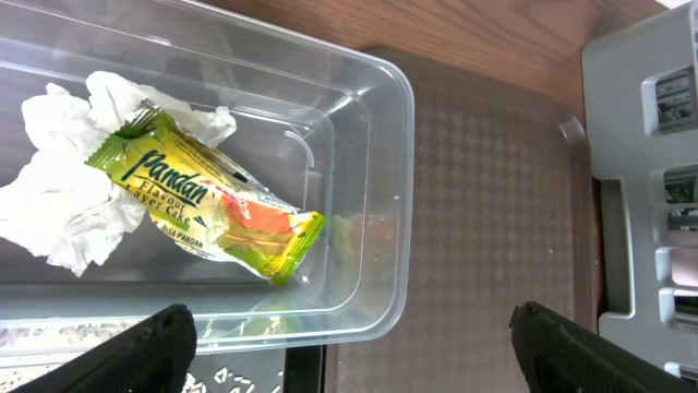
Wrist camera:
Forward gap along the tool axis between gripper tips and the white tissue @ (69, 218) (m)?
0.083 m
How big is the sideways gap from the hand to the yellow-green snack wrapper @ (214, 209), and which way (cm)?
7.9 cm to the left
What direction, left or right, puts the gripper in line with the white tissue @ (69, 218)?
Left
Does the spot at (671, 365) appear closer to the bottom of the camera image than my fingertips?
Yes
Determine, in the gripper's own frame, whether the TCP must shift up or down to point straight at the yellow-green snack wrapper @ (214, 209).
Down
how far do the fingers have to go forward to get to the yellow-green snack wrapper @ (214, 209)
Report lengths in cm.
11.1 cm
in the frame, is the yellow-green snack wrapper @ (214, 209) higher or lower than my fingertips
Higher
